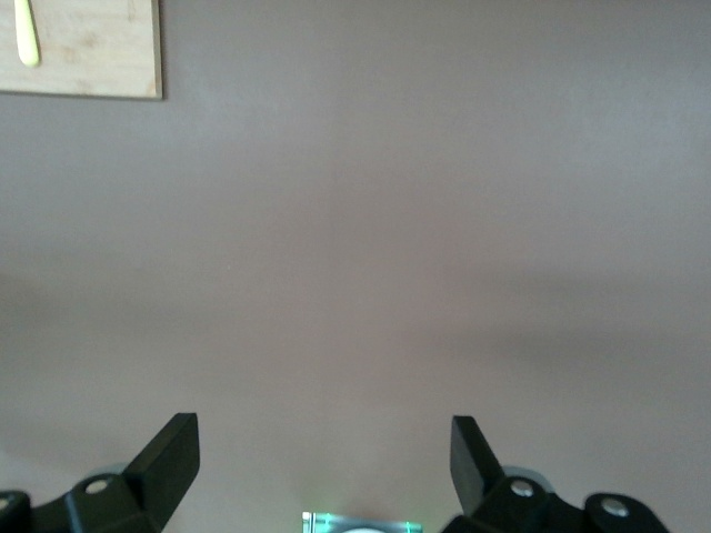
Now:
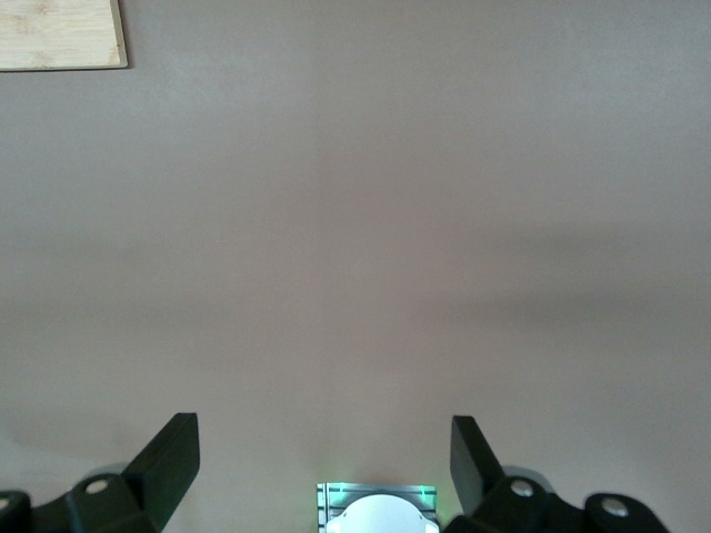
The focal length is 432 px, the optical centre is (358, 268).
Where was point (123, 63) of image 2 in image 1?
[158, 96]
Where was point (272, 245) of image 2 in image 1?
[281, 275]
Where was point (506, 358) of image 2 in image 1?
[498, 400]
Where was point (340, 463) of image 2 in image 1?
[328, 494]
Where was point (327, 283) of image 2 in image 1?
[330, 315]
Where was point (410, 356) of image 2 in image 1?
[405, 392]
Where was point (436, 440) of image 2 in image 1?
[425, 477]
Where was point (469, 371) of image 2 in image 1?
[462, 411]
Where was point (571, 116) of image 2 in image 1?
[572, 175]
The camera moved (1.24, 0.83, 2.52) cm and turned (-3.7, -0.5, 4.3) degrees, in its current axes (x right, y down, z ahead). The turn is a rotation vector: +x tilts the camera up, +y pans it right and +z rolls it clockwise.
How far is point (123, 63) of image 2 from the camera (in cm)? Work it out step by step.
Same point in image 1: (158, 96)
Lens distortion: small
With the camera's turn undone = (158, 96) rotated by (3.7, 0.5, -4.3) degrees = (144, 80)
Disparity in x = 144 - 123 = 21 px
Pixels from centre = 144 - 358 = -214 px
Depth = (focal length * move right - pixels from centre * move ahead) / disparity = (432 * 1.24 - (-214) * 2.52) / 21 = (535.68 - (-539.28)) / 21 = 1074.96 / 21 = 51.2 cm
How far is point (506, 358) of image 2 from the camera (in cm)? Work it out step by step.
Same point in image 1: (498, 400)
Lens distortion: small
With the camera's turn undone = (498, 400) rotated by (3.7, 0.5, -4.3) degrees = (508, 360)
Disparity in x = 508 - 506 = 2 px, too small to triangulate
Estimated depth ≈ 62.1 cm
